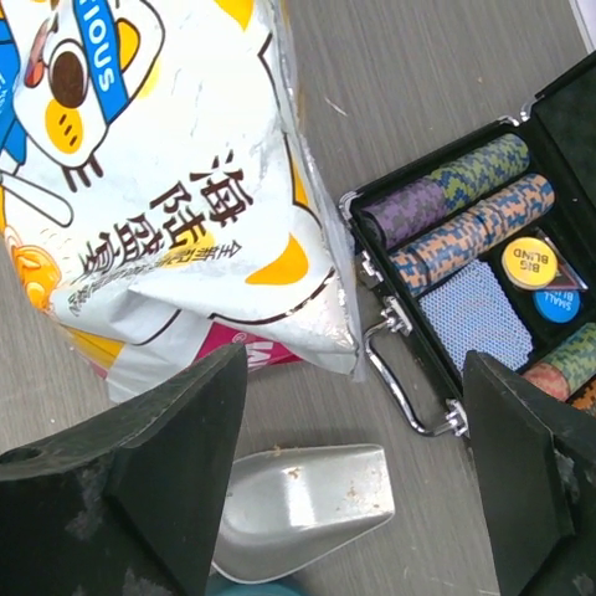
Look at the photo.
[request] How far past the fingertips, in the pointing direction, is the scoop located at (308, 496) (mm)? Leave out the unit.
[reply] 53
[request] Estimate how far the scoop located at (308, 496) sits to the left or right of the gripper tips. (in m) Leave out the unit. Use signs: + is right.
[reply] -0.034
